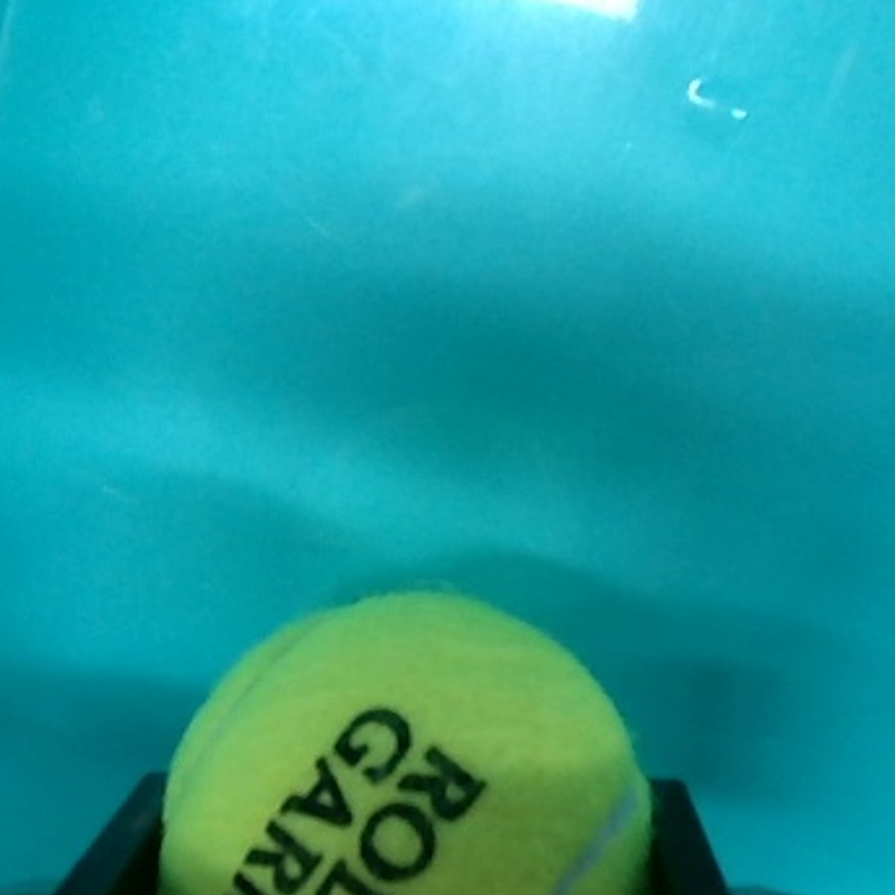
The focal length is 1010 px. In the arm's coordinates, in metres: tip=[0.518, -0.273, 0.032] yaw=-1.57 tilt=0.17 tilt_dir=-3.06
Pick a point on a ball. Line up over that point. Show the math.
Ball: pixel (404, 833)
Spot straight below the gripper: (427, 723)
Offset right in the picture ~ 0.000 m
Offset up in the picture ~ 0.027 m (as if seen from straight overhead; perspective puts the point's pixel below the landing spot)
Picture right, in the arm's axes = (cos(yaw), sin(yaw)) = (cos(-1.57), sin(-1.57)) = (0.001, -1.000)
Picture up, in the arm's axes = (-sin(yaw), cos(yaw)) = (1.000, 0.001)
Move = offset right * picture right + offset up * picture up = 0.000 * (0.001, -1.000) + 0.027 * (1.000, 0.001) = (0.027, 0.000) m
New position = tip + move = (0.518, -0.273) + (0.027, 0.000) = (0.545, -0.273) m
Length of the move = sqrt(0.027**2 + 0.000**2) = 0.027 m
Lined up already (within 0.02 m)? 0.027 >= 0.02, so no
